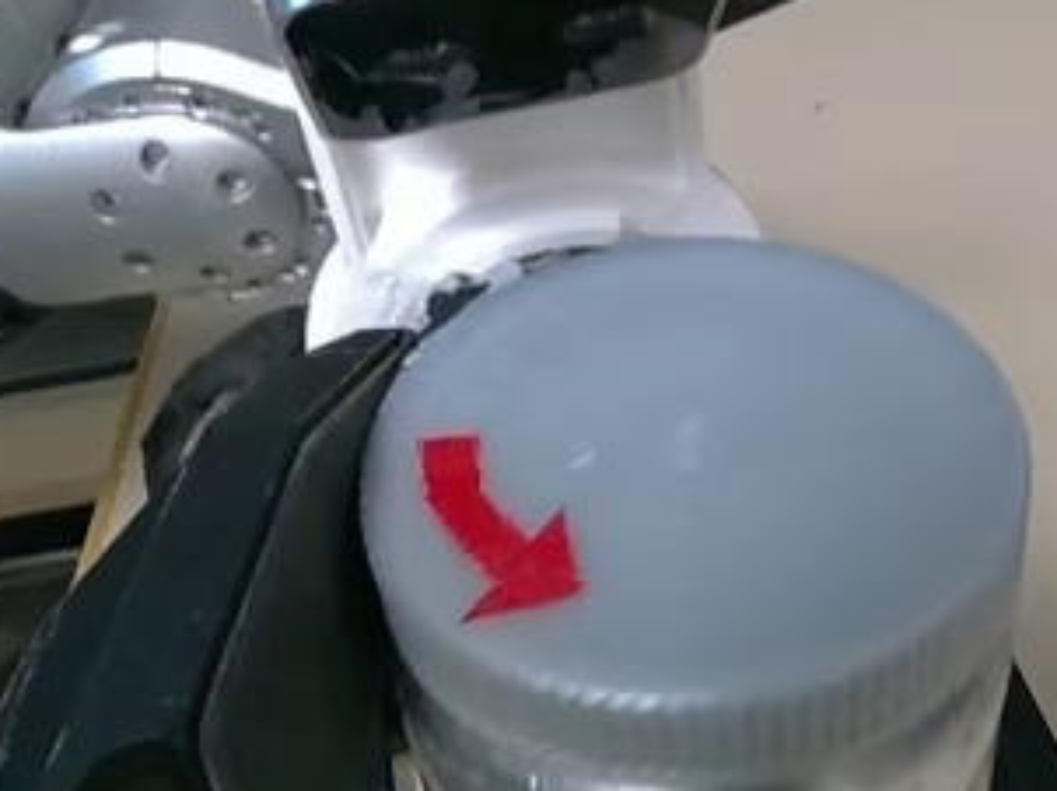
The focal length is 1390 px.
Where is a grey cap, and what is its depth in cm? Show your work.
Position in the image: (775, 456)
Edges: (362, 504), (1027, 504)
Apparent size = 1027 - 362 = 665 px
True size ≈ 5.0 cm
Distance from the camera = focal length · true size / apparent size = 1390 · 5.0 / 665 = 10.5 cm
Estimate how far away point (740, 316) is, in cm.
11.9
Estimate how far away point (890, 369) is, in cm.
11.4
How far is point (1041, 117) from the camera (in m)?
0.50
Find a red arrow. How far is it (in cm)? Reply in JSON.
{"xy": [526, 565], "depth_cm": 9.9}
